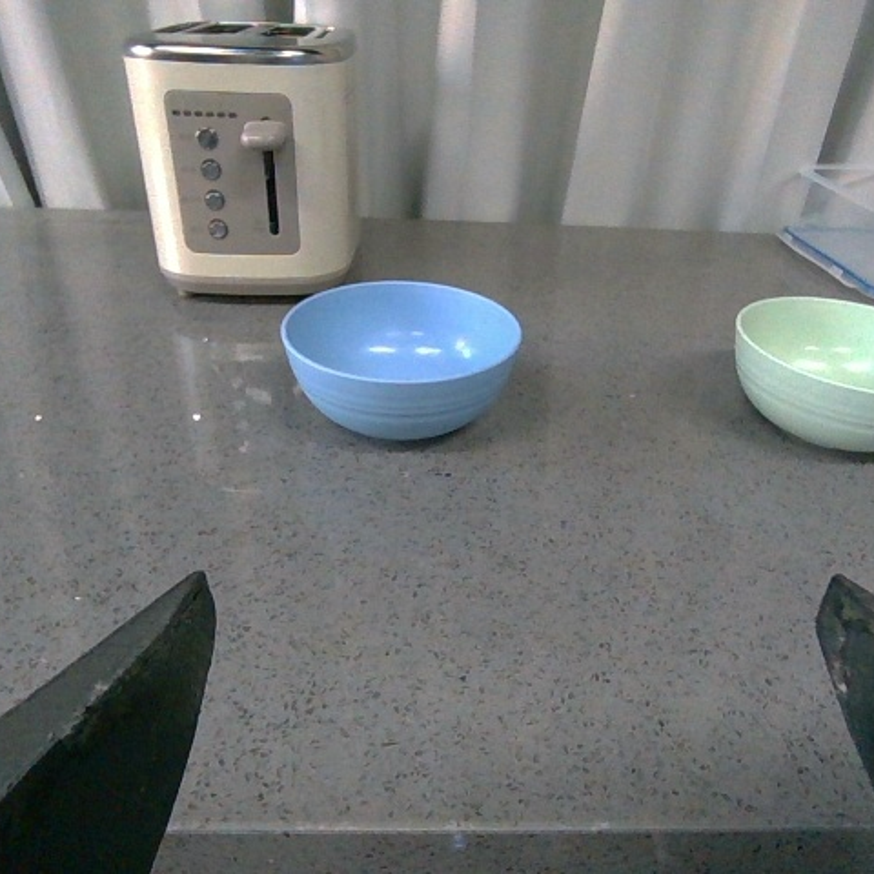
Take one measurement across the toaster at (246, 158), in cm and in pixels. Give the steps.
Actual size ≈ 14.9 cm
Endpoints: (141, 160), (355, 156)
Size in pixels = √((355 − 141)² + (160 − 156)²) = 214 px
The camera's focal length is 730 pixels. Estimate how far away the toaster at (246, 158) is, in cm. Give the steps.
Depth = focal length × actual size ÷ size in pixels = 730 × 14.9 ÷ 214 = 50.8 cm
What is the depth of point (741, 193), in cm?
78.3
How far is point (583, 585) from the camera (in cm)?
31.8
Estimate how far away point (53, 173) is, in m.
0.748
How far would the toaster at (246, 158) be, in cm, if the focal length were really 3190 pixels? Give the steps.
Depth = focal length × actual size ÷ size in pixels = 3190 × 14.9 ÷ 214 = 222.1 cm
